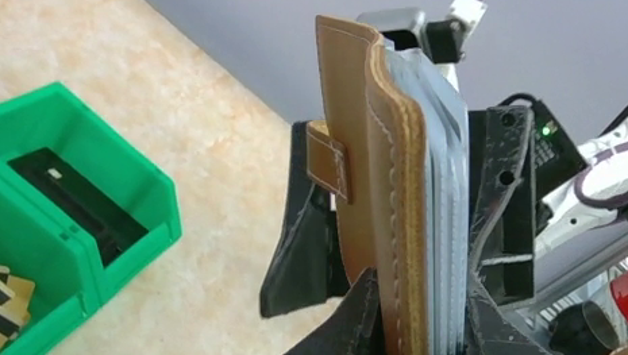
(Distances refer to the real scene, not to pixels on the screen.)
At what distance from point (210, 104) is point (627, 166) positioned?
1.826 ft

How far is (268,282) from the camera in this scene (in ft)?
0.884

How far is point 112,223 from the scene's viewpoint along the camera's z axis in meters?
0.609

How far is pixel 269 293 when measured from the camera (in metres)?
0.267

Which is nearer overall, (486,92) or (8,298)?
(8,298)

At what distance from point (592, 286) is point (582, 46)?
1.507 feet

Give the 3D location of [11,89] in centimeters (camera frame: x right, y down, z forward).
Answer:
(-30.8, -9.0, 67.4)

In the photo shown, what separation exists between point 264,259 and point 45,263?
259 mm

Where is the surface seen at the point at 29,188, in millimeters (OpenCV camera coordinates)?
(-224, 10, 513)

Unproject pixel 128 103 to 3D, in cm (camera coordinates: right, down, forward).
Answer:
(-21.7, -8.8, 75.9)

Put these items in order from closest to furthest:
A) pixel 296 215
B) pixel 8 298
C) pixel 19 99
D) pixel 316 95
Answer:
pixel 296 215
pixel 8 298
pixel 19 99
pixel 316 95

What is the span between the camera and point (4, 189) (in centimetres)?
50.3

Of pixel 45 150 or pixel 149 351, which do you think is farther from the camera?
pixel 45 150

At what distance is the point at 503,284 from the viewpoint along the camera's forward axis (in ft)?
0.905

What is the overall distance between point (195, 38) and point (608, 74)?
627 mm

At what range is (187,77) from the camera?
33.63 inches

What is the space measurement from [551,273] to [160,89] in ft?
2.248

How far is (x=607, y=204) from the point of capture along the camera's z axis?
0.523m

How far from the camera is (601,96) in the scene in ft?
2.577

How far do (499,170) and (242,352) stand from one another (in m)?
0.431

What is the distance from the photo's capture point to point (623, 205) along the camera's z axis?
54.2 cm

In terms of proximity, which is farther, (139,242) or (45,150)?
(45,150)

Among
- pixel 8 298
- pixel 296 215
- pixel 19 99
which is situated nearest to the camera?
pixel 296 215
